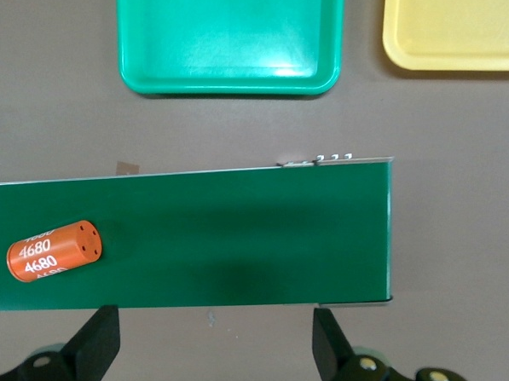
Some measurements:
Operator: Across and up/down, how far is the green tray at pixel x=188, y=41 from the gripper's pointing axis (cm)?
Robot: left: 4.9 centimeters / up: 21.6 centimeters
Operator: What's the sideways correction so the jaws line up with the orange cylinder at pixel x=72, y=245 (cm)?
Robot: left: 15.7 centimeters
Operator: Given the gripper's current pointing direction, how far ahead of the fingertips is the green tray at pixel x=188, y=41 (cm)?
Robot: roughly 25.5 centimeters
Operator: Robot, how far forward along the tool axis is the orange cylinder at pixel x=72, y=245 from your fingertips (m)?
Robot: roughly 0.169 meters
